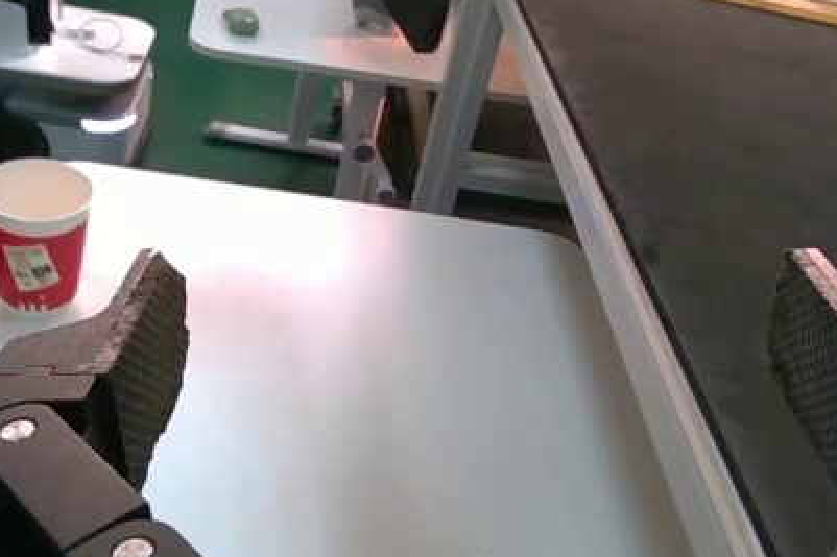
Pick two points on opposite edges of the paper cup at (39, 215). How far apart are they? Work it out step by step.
True size ≈ 11.4 cm
Endpoints: (28, 160), (58, 307)
Size in pixels = sqrt((58 - 28)^2 + (307 - 160)^2) = 150 px
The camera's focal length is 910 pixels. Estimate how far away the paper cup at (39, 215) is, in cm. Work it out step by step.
Distance from the camera = focal length * true size / size in pixels = 910 * 11.4 / 150 = 69.2 cm
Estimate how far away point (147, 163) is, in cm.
215.6
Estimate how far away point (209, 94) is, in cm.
249.3
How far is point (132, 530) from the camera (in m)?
0.083
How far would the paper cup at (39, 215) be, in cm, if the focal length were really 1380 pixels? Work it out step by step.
Distance from the camera = focal length * true size / size in pixels = 1380 * 11.4 / 150 = 104.9 cm
